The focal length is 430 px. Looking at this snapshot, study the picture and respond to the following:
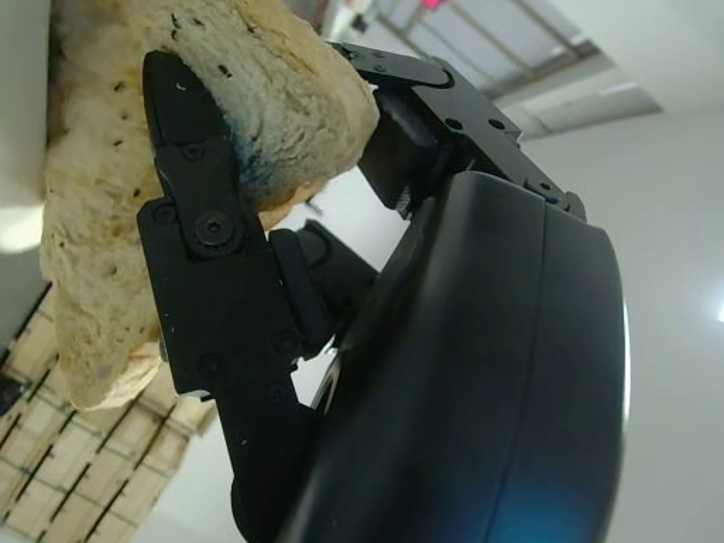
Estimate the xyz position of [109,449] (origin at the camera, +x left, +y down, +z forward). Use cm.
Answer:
(168.3, 118.7, 270.7)

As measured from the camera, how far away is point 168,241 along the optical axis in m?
0.076

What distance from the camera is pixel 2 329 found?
7.925 ft

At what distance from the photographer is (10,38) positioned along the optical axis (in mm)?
88

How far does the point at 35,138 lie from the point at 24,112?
1.3 cm

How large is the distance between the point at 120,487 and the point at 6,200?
11.025 ft

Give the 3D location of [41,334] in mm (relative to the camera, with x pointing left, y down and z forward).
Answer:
(2057, 409, 2570)

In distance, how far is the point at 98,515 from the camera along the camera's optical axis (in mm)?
2713

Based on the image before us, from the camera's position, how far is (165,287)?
73 millimetres

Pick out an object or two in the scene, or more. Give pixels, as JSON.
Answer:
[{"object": "bread", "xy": [129, 189]}]

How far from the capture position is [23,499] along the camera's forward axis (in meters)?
2.620

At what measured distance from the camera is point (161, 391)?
300.0 centimetres

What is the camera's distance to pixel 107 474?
2.715 meters
